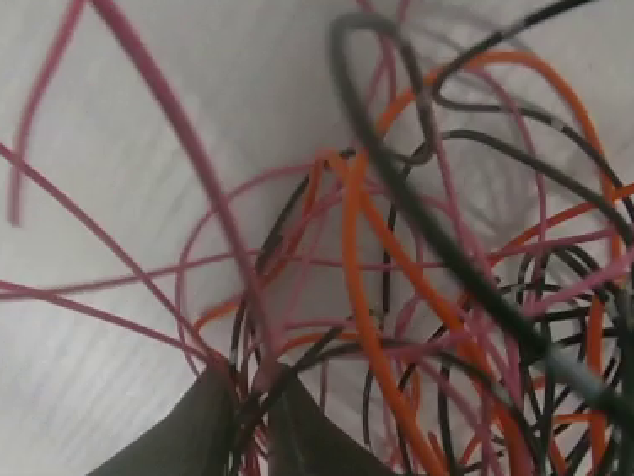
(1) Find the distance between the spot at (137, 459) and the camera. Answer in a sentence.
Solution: The spot at (137, 459) lies at roughly 8.6 cm from the camera.
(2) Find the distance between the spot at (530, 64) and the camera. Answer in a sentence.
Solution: The spot at (530, 64) lies at roughly 13.8 cm from the camera.
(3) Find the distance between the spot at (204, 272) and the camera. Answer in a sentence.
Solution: The spot at (204, 272) lies at roughly 15.4 cm from the camera.
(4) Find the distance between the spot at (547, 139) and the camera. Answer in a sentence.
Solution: The spot at (547, 139) lies at roughly 14.4 cm from the camera.
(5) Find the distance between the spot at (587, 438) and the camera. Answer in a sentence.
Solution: The spot at (587, 438) lies at roughly 16.0 cm from the camera.
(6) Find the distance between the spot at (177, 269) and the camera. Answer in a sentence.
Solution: The spot at (177, 269) lies at roughly 15.3 cm from the camera.
